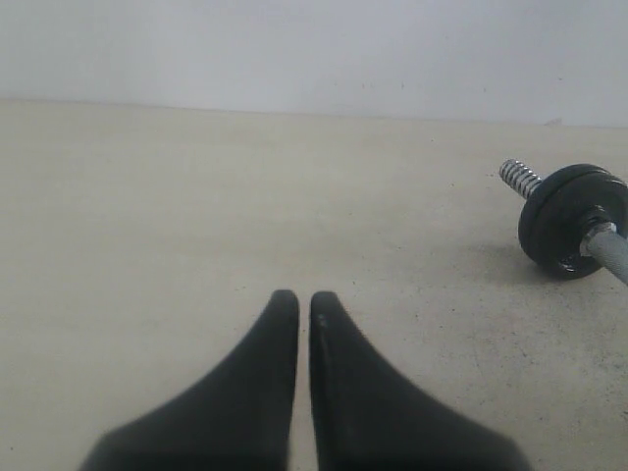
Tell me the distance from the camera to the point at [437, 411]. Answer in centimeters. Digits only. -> 7.1
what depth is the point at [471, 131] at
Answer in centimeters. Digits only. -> 65.7
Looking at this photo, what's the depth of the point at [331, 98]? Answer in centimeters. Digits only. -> 65.3
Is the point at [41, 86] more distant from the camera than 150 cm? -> no
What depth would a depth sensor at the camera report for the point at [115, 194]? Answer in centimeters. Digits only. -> 48.1
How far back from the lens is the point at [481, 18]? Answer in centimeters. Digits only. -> 60.1
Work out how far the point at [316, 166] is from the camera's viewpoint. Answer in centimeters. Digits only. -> 54.9
